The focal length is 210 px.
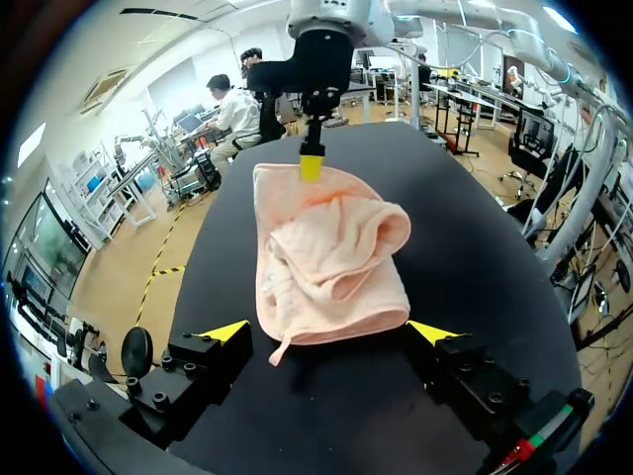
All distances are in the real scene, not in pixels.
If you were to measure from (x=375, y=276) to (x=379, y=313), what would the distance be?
0.046m

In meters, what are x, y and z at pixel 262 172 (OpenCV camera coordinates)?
(-0.085, -0.099, 0.265)

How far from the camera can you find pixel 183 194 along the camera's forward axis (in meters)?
2.094

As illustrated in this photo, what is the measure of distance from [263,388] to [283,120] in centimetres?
376.6

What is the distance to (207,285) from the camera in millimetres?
334

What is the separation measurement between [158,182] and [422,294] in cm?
336.8

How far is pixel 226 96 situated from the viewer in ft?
4.398

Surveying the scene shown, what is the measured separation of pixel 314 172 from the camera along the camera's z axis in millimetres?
242

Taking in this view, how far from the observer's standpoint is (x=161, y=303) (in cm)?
124.3

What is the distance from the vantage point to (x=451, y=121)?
8.156 ft

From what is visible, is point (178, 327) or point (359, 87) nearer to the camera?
point (178, 327)

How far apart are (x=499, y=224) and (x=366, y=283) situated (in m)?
0.322

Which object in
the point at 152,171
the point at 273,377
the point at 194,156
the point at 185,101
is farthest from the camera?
the point at 185,101

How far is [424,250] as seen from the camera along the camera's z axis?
1.006 feet

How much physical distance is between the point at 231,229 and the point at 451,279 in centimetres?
42.7

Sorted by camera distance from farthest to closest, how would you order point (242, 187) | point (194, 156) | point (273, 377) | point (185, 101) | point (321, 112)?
point (185, 101), point (194, 156), point (242, 187), point (273, 377), point (321, 112)

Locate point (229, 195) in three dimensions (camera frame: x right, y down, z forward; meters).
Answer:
(-0.261, -0.138, 0.522)

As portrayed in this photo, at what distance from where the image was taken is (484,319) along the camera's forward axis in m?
0.215

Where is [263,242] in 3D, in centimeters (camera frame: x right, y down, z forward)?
(-9.4, -0.4, 31.0)

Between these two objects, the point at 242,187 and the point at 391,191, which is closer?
the point at 391,191

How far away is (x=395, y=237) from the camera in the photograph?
235 millimetres

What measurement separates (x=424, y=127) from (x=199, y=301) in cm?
290.7

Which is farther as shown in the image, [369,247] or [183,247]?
[183,247]
